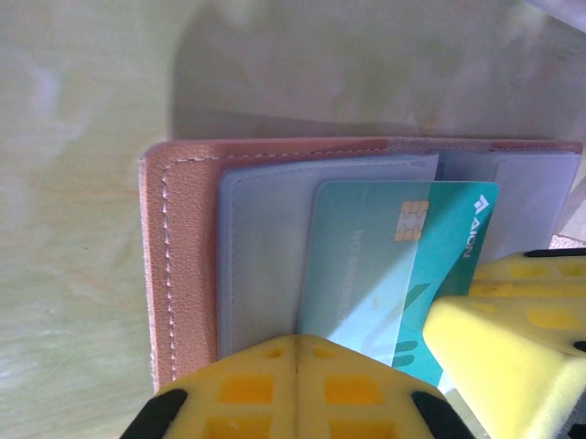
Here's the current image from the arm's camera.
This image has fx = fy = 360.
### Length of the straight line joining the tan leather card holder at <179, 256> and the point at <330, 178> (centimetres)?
3.6

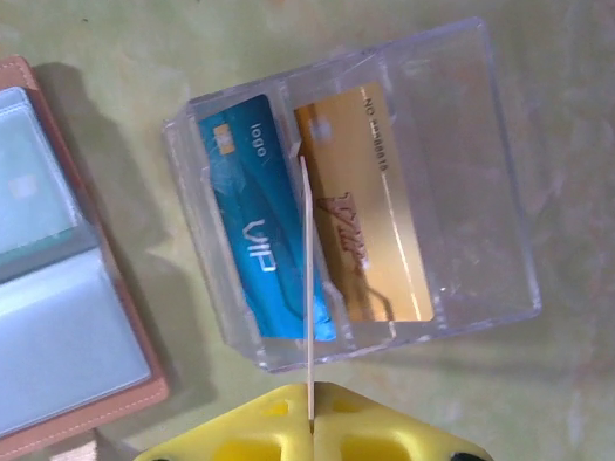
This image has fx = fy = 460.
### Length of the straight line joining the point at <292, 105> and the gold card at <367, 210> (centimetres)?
4.7

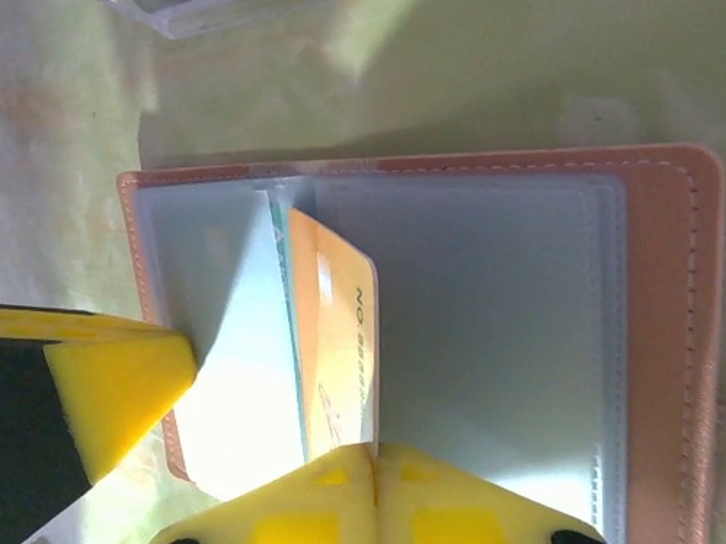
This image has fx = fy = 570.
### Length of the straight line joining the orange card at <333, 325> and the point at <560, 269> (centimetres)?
4.9

